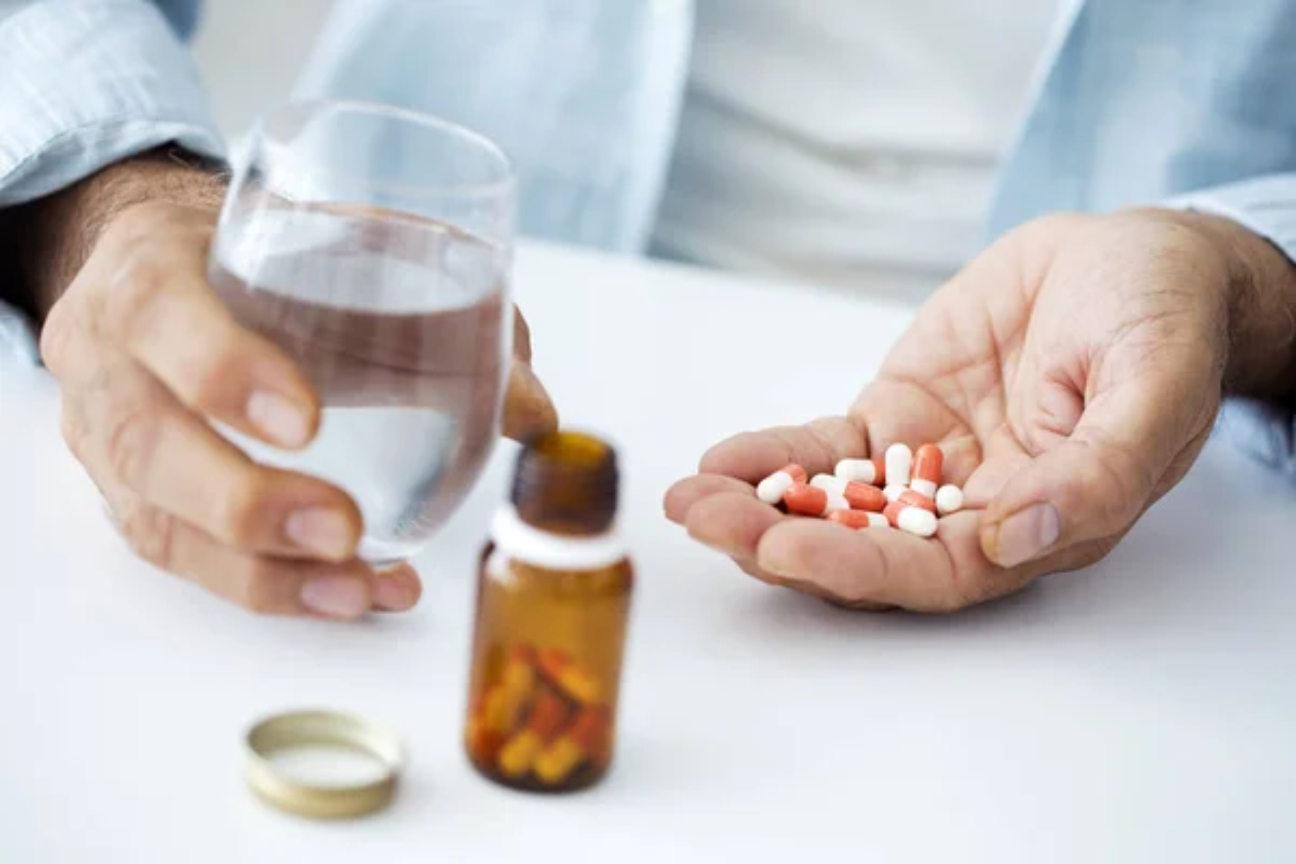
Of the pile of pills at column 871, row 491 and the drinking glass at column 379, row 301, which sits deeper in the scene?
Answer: The pile of pills
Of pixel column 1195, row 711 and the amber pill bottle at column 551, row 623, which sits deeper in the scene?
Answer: Pixel column 1195, row 711
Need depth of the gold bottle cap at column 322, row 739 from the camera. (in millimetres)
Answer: 542 mm
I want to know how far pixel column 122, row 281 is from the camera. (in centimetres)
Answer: 56.6 cm
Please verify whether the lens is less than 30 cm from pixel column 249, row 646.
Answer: No
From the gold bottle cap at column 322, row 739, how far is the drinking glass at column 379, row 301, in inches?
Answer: 3.9 in
